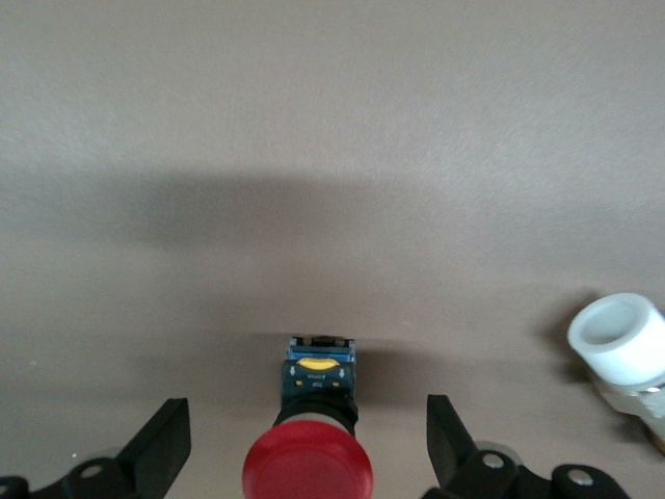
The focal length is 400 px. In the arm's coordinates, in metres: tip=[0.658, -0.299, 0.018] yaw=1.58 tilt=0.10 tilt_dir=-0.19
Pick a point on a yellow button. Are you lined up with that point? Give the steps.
Yellow button: at (315, 364)
Going straight down, the gripper lands at: (315, 373)
Error right in the picture ≈ 0.002 m
Error up in the picture ≈ 0.020 m
Picture right, in the arm's axes = (cos(yaw), sin(yaw)) = (cos(1.58), sin(1.58)) = (-0.009, 1.000)
Picture up, in the arm's axes = (-sin(yaw), cos(yaw)) = (-1.000, -0.009)
Move = error right × picture right + error up × picture up = 0.002 × (-0.009, 1.000) + 0.020 × (-1.000, -0.009) = (-0.020, 0.002) m
Target = tip + move = (0.658, -0.299) + (-0.020, 0.002) = (0.638, -0.297) m
Distance to move = √((-0.020)² + 0.002²) = 0.02010 m
Lined up (within 0.02 m)? 0.02010 ≥ 0.02, so no
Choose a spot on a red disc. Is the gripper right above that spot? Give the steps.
Red disc: at (303, 460)
Going straight down, the gripper lands at: (315, 373)
Error right in the picture ≈ 0.002 m
Error up in the picture ≈ 0.013 m, after correcting for the viewing angle (in raw pixels, the point is below the landing spot)
Picture right, in the arm's axes = (cos(yaw), sin(yaw)) = (cos(1.58), sin(1.58)) = (-0.009, 1.000)
Picture up, in the arm's axes = (-sin(yaw), cos(yaw)) = (-1.000, -0.009)
Move = error right × picture right + error up × picture up = 0.002 × (-0.009, 1.000) + 0.013 × (-1.000, -0.009) = (-0.013, 0.002) m
Target = tip + move = (0.658, -0.299) + (-0.013, 0.002) = (0.645, -0.297) m
Distance to move = √((-0.013)² + 0.002²) = 0.013 m
Lined up (within 0.02 m)? 0.013 < 0.02, so yes
